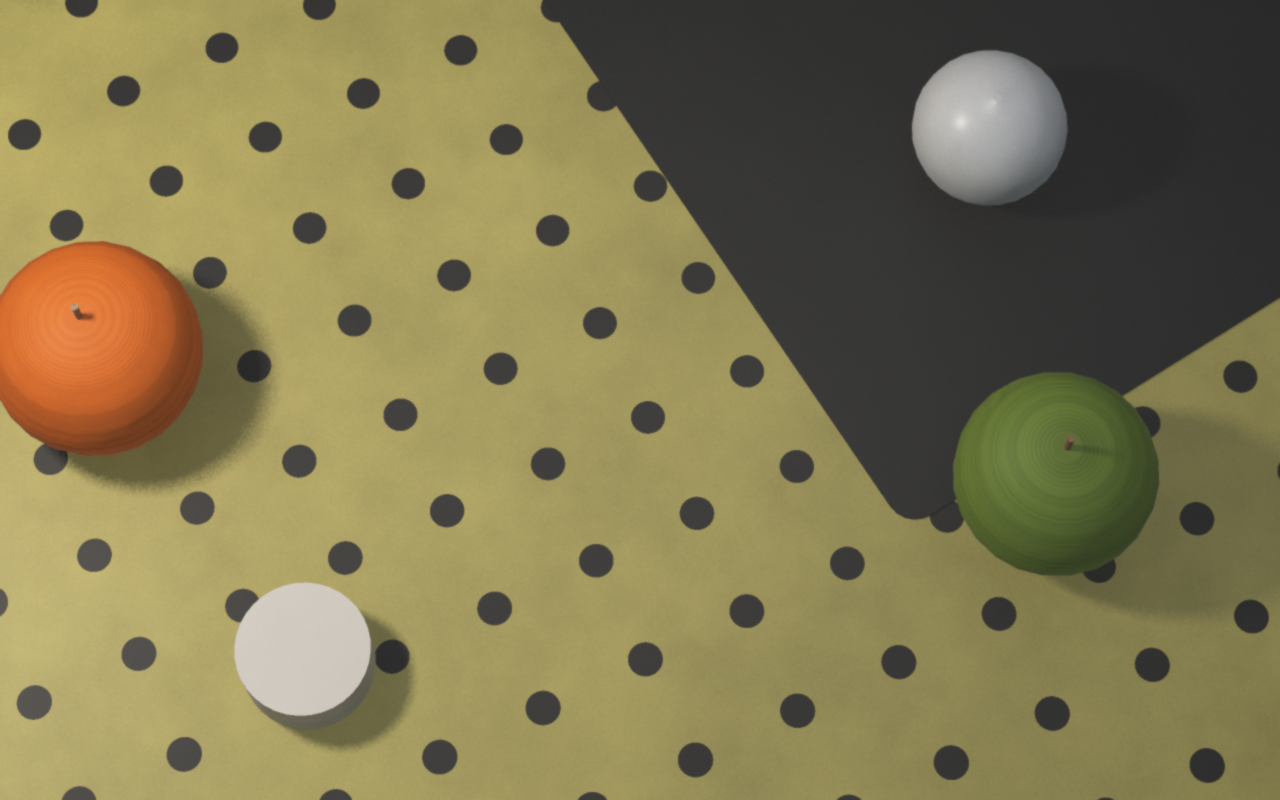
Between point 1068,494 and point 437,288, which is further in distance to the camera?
point 437,288

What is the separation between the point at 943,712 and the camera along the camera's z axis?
117.4 centimetres

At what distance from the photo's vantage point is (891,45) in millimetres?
1251

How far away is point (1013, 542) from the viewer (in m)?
1.144

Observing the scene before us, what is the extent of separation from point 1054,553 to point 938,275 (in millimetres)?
133

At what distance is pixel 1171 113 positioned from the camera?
124.3cm

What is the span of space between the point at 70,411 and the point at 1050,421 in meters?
0.340

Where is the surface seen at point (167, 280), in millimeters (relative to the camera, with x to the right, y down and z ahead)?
(-167, -42, 1167)

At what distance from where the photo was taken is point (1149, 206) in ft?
4.041

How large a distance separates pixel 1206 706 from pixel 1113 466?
103mm

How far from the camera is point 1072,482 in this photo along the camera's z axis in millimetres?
1132

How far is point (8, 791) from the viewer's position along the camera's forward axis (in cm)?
116.6

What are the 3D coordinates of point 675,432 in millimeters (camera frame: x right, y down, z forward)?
(13, 12, 1206)

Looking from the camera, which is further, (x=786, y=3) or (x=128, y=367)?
(x=786, y=3)

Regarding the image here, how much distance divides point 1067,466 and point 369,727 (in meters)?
0.264

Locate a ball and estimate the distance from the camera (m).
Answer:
(989, 127), 1.182 m

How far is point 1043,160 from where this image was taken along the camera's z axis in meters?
1.193
